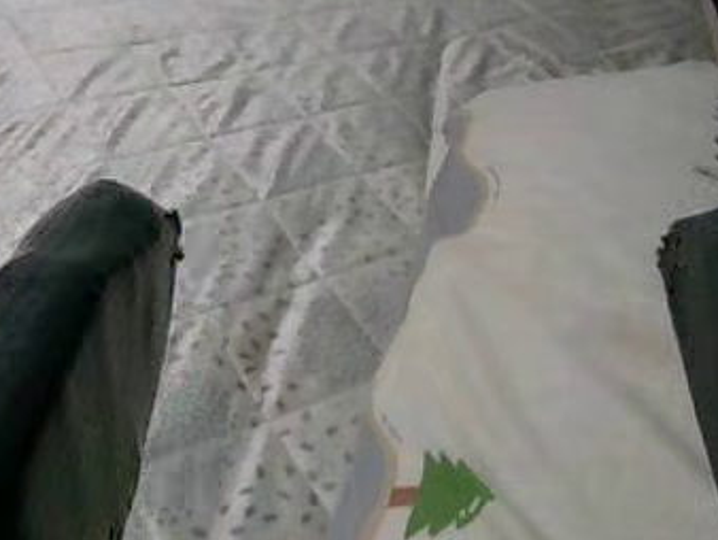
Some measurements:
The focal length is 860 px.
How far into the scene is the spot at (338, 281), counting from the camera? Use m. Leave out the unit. 0.653
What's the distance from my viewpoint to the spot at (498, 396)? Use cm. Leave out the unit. 40.3
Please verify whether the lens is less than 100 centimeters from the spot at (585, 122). Yes.
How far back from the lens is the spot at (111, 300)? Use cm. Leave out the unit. 7.8
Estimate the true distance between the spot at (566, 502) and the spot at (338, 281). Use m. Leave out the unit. 0.324
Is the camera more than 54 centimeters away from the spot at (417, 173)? Yes.
